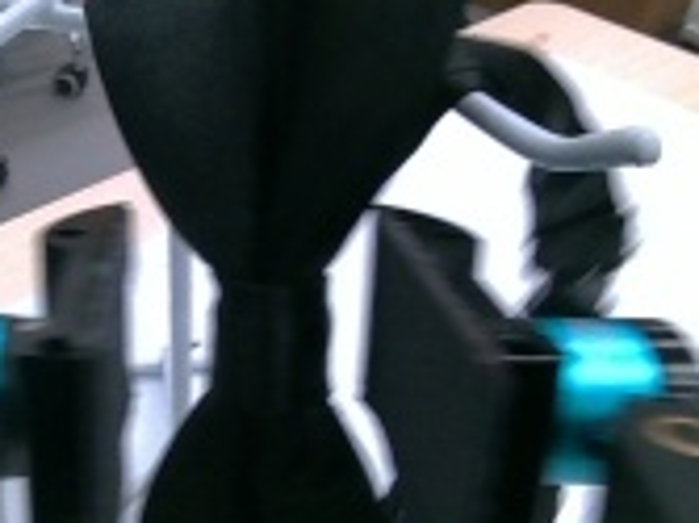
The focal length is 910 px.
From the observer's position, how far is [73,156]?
158.6 centimetres

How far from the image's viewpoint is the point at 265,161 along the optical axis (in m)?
0.095

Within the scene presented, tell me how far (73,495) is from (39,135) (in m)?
1.654

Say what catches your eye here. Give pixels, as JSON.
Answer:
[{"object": "bow tie", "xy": [295, 345]}]

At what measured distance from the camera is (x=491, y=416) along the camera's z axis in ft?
0.273

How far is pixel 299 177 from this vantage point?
0.096 m

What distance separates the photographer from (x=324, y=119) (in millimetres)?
95

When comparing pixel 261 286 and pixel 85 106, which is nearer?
pixel 261 286

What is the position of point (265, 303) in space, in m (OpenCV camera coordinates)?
(-0.010, 0.005, 0.101)

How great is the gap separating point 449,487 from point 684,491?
0.025m

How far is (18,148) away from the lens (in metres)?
1.578

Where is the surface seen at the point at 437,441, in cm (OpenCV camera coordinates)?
(0.8, 1.8, 9.3)

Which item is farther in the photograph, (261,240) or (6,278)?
(6,278)

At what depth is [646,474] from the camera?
0.072 metres

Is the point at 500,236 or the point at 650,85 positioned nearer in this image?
the point at 500,236

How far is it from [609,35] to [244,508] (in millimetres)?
616

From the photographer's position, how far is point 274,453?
10.0cm

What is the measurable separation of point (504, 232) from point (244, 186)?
1.152 feet
